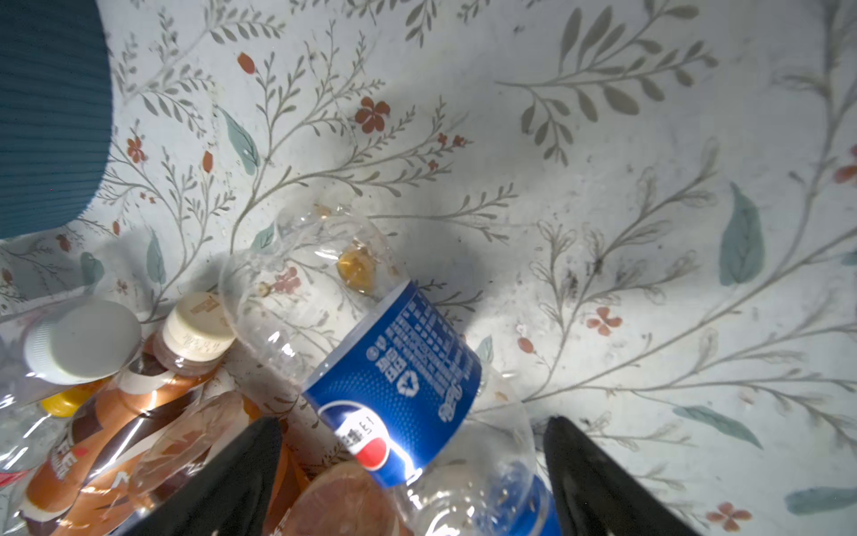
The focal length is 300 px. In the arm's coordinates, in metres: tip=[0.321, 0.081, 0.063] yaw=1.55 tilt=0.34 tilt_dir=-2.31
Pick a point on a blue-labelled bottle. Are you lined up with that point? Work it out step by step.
Blue-labelled bottle: pixel (328, 311)
Going straight down, the gripper lands at: (410, 432)
Offset right in the image ≈ -0.059 m
Offset up in the image ≈ 0.010 m
Image right, in the arm's axes = (cos(yaw), sin(yaw)) = (cos(1.55), sin(1.55)) = (0.021, 1.000)
Image up, in the arm's axes = (-sin(yaw), cos(yaw)) = (-1.000, 0.021)
Move = offset right * image right + offset up * image up = -0.059 * (0.021, 1.000) + 0.010 * (-1.000, 0.021) = (-0.011, -0.059) m
Target = tip + move = (0.321, 0.081) + (-0.011, -0.059) = (0.310, 0.022) m
Length of the move = sqrt((-0.011)^2 + (-0.059)^2) = 0.060 m
Lined up (within 0.02 m)? 0.060 >= 0.02, so no
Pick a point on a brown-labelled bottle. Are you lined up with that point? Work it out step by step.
Brown-labelled bottle: pixel (76, 497)
Going straight down, the gripper lands at: (410, 432)
Offset right in the image ≈ -0.187 m
Offset up in the image ≈ -0.083 m
Image right, in the arm's axes = (cos(yaw), sin(yaw)) = (cos(1.55), sin(1.55)) = (0.021, 1.000)
Image up, in the arm's axes = (-sin(yaw), cos(yaw)) = (-1.000, 0.021)
Move = offset right * image right + offset up * image up = -0.187 * (0.021, 1.000) + (-0.083) * (-1.000, 0.021) = (0.079, -0.189) m
Target = tip + move = (0.321, 0.081) + (0.079, -0.189) = (0.400, -0.108) m
Length of the move = sqrt(0.079^2 + (-0.189)^2) = 0.205 m
Lined up (within 0.02 m)? 0.205 >= 0.02, so no
